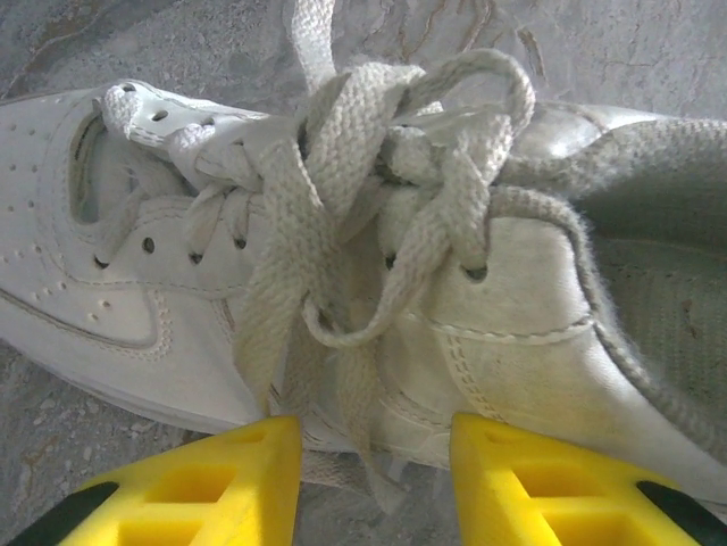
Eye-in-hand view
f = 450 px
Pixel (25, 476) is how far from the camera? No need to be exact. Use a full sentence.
Measured from the camera, pixel (25, 476) is 0.16 metres away.

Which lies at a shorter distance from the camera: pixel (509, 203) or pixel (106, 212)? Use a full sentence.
From the camera's viewpoint, the closer of pixel (509, 203) and pixel (106, 212) is pixel (509, 203).

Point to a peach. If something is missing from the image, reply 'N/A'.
N/A

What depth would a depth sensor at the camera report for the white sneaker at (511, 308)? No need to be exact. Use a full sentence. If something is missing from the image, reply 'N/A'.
From where the picture was taken, the white sneaker at (511, 308) is about 0.06 metres away.

